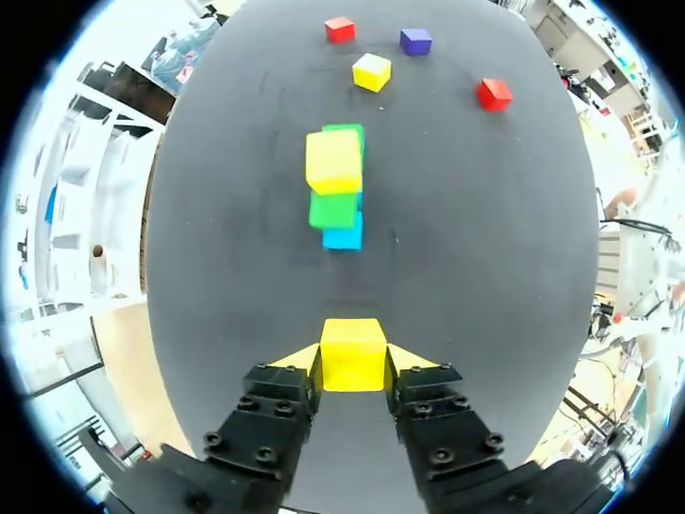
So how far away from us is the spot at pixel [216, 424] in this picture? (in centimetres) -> ~23.4 centimetres
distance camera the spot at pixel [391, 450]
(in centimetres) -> ~21.4 centimetres
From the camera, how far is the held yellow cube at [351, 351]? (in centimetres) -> ~9.8 centimetres
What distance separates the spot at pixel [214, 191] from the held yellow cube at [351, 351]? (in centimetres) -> ~23.2 centimetres
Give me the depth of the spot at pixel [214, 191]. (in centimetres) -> ~21.6 centimetres
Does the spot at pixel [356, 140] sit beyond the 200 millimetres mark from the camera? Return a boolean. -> false
